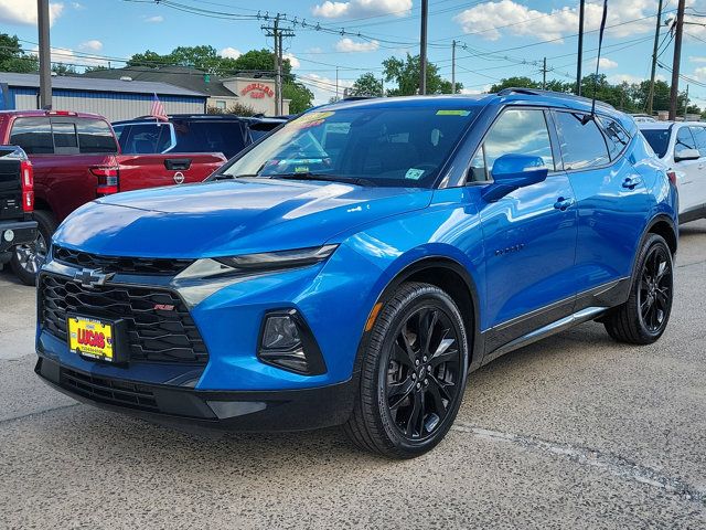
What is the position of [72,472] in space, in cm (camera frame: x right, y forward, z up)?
(-128, 349, -94)

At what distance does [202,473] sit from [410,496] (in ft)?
3.14

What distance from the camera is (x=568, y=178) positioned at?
479cm

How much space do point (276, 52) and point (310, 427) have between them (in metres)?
66.9

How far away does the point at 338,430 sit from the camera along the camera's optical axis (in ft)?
13.0

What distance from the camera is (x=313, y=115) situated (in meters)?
5.10

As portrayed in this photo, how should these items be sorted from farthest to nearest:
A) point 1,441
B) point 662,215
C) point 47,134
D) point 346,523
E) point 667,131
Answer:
1. point 667,131
2. point 47,134
3. point 662,215
4. point 1,441
5. point 346,523

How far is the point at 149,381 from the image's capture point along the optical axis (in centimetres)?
313

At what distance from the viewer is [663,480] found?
3.45m

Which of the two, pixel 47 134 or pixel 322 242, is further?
pixel 47 134

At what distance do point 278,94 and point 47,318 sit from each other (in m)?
59.4

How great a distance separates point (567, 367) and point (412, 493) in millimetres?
2344

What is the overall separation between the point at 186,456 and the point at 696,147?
12.1m

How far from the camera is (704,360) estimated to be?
546 cm

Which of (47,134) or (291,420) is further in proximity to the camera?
(47,134)

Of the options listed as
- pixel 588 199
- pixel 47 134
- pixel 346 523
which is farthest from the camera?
pixel 47 134

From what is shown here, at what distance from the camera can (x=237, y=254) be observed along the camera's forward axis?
3.08 metres

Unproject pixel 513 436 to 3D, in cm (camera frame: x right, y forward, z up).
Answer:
(83, 396, -88)

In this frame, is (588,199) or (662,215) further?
(662,215)

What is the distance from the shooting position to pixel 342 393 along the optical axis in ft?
10.5

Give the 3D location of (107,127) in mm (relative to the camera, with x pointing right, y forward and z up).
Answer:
(-3134, 9805, 1754)

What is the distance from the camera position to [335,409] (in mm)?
3221

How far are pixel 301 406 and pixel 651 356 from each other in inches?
134
